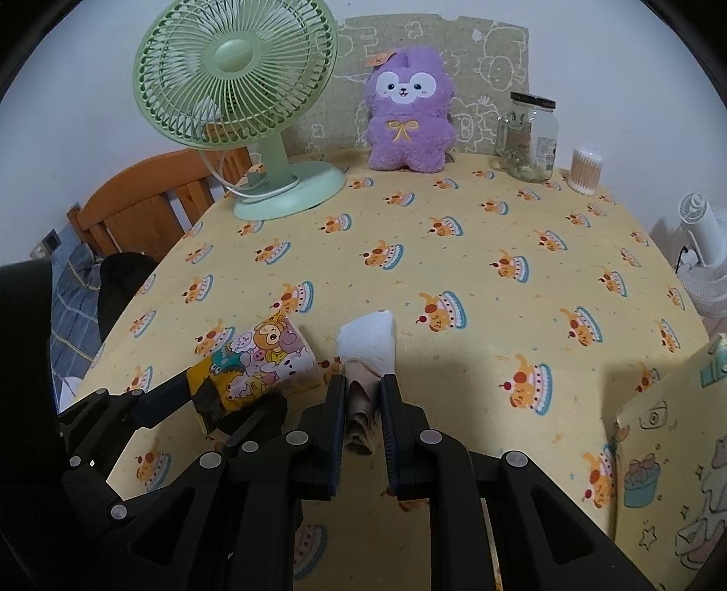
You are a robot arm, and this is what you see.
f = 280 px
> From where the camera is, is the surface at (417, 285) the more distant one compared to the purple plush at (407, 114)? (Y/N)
N.
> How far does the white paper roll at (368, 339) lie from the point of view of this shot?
148 millimetres.
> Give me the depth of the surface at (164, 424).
160 millimetres.
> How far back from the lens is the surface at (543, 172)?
326 millimetres.
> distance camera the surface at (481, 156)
417 millimetres.
